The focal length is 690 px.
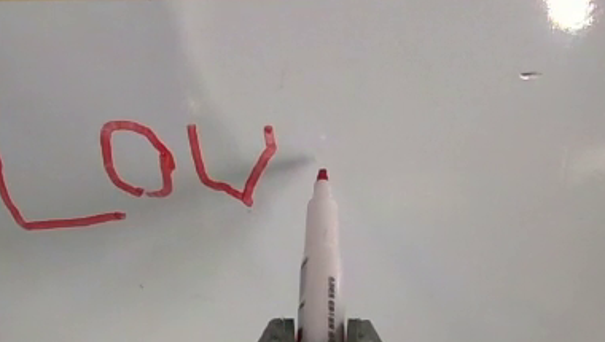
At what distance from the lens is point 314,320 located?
132mm

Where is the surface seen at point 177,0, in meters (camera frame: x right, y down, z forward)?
(-0.031, -0.042, 0.178)

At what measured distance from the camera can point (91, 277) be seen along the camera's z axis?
8.28 inches

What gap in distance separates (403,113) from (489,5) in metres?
0.035

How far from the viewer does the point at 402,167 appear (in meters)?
0.197

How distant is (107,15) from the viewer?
0.179 m

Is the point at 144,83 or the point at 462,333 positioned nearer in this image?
the point at 144,83

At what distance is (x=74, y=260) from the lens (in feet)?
0.680

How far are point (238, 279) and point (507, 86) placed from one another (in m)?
0.097

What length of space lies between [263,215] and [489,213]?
0.068 metres

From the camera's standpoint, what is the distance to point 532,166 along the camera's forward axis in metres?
0.198

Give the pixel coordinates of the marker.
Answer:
[320, 264]

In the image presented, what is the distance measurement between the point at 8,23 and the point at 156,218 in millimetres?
64

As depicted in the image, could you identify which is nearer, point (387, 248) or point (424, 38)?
point (424, 38)

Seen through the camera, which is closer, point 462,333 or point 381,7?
point 381,7

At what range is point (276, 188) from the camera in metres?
0.199

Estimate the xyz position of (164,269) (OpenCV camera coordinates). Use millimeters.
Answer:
(-42, 30, 210)

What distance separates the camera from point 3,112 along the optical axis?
0.189 meters
